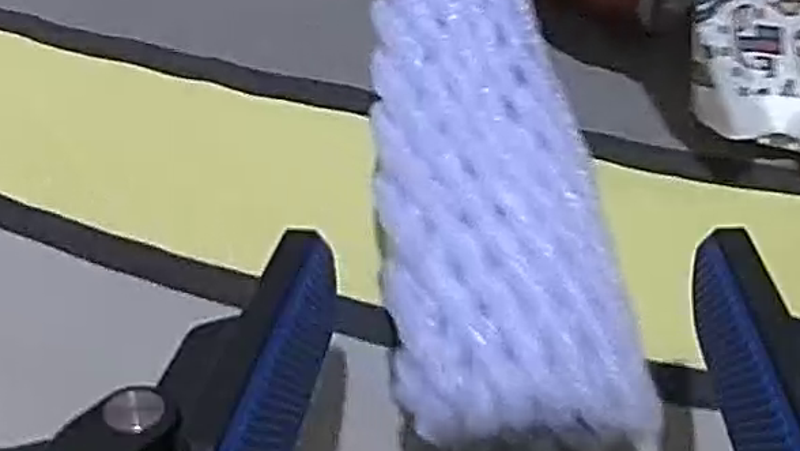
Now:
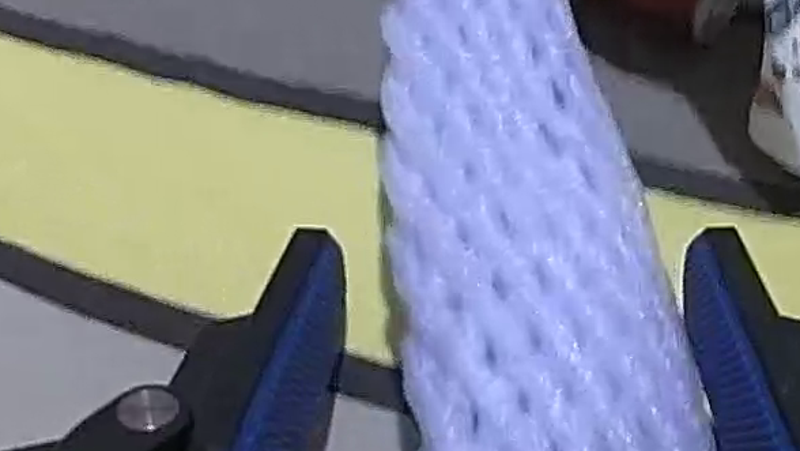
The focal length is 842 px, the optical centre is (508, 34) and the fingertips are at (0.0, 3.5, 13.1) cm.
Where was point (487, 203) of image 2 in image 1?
[456, 153]
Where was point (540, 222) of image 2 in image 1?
[501, 172]
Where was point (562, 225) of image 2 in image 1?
[520, 175]
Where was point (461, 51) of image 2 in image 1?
[439, 33]
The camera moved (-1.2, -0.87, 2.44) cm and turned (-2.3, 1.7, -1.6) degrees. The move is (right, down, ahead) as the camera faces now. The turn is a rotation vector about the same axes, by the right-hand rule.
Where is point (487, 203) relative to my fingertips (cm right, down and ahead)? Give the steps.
Same point in image 1: (456, 153)
Lens distortion: small
With the camera's turn undone = (456, 153) rotated by (2.3, -1.7, 1.6) degrees = (428, 117)
Shift in y = 117 − 203 = -86 px
Pixels from centre = 117 − 34 = 83 px
Depth = (focal length × move down − pixels from centre × move ahead) / shift = (842 × (-0.87) − 83 × 2.44) / (-86) = (-732.54 − 202.52) / (-86) = -935.06 / (-86) = 10.9 cm
Right of the camera = (x − centre x) × depth / focal length = (487 − 508) × 10.9 / 842 = -0.3 cm
Down from the camera = (y − centre y) × depth / focal length = (203 − 34) × 10.9 / 842 = 2.2 cm
From the fingertips = (right, down, depth) − fingertips = (-0.3, 2.2, 10.9) − (0.0, 3.5, 13.1) = (-0.3, -1.3, -2.2) cm
Would closing now pinch that exact spot? maybe
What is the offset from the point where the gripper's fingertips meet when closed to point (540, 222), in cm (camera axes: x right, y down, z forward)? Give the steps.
Same point in image 1: (501, 172)
Lens distortion: small
With the camera's turn undone = (501, 172) rotated by (2.3, -1.7, 1.6) degrees = (473, 137)
Shift in y = 137 − 222 = -85 px
Pixels from centre = 137 − 34 = 103 px
Depth = (focal length × move down − pixels from centre × move ahead) / shift = (842 × (-0.87) − 103 × 2.44) / (-85) = (-732.54 − 251.32) / (-85) = -983.86 / (-85) = 11.6 cm
Right of the camera = (x − centre x) × depth / focal length = (540 − 508) × 11.6 / 842 = 0.4 cm
Down from the camera = (y − centre y) × depth / focal length = (222 − 34) × 11.6 / 842 = 2.6 cm
From the fingertips = (right, down, depth) − fingertips = (0.4, 2.6, 11.6) − (0.0, 3.5, 13.1) = (0.4, -0.9, -1.5) cm
Would closing now pinch that exact spot? maybe
